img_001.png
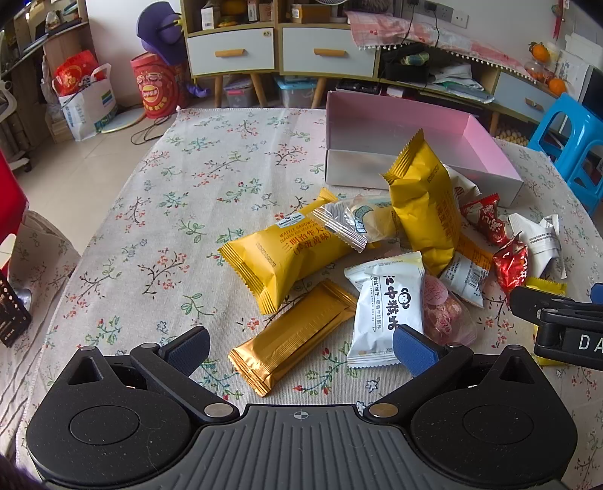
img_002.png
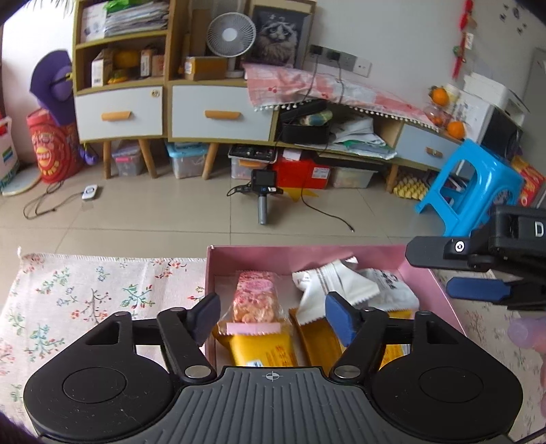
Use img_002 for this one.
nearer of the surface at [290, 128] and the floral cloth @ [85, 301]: the floral cloth @ [85, 301]
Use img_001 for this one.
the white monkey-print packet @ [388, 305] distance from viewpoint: 0.189 meters
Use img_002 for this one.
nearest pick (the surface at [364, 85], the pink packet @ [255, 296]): the pink packet @ [255, 296]
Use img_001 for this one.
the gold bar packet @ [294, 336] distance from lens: 0.196 meters
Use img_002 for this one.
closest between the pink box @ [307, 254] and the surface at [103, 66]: the pink box @ [307, 254]
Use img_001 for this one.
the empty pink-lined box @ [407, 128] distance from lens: 0.399 meters
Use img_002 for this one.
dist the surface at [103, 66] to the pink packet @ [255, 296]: 0.973 meters
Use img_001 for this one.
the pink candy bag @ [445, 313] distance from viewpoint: 0.188 meters
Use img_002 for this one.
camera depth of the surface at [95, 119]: 0.698 meters
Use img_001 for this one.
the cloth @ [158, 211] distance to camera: 0.291 meters
